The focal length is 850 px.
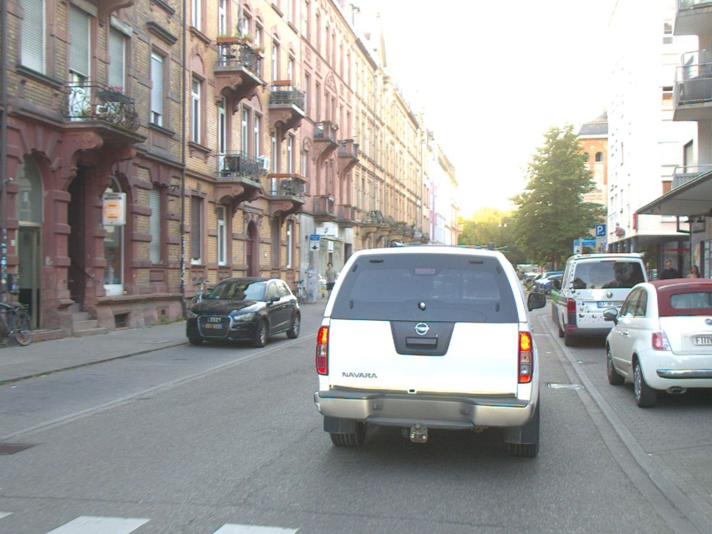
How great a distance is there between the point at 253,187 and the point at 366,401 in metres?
24.5

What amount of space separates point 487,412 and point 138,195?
17791 millimetres

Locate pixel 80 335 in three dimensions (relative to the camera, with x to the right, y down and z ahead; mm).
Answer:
(-6176, 1467, 18945)

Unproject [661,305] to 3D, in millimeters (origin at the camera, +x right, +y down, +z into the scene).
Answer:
(3743, 454, 10546)

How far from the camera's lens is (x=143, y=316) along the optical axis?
22541mm

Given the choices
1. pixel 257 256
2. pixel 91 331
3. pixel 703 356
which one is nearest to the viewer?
pixel 703 356

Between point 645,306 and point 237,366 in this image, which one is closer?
point 645,306

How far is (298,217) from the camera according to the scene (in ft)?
130

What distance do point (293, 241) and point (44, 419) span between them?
30.1 metres

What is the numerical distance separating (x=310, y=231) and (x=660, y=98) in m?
19.7

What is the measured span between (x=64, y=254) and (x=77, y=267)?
159 cm

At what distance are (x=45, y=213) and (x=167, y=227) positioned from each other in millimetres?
6519

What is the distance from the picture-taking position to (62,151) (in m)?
18.7

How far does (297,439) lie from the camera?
7.86m

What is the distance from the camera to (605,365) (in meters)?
14.8

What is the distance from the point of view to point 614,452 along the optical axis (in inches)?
298

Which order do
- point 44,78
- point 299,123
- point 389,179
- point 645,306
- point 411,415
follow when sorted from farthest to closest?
point 389,179 > point 299,123 > point 44,78 > point 645,306 > point 411,415

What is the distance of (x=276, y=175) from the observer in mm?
34964

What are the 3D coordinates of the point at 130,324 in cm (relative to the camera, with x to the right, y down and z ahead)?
(-581, 142, 2183)

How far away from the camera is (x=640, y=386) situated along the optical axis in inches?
412

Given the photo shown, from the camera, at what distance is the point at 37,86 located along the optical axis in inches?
698

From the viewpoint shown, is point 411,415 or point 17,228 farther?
point 17,228

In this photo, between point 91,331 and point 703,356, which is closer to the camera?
point 703,356
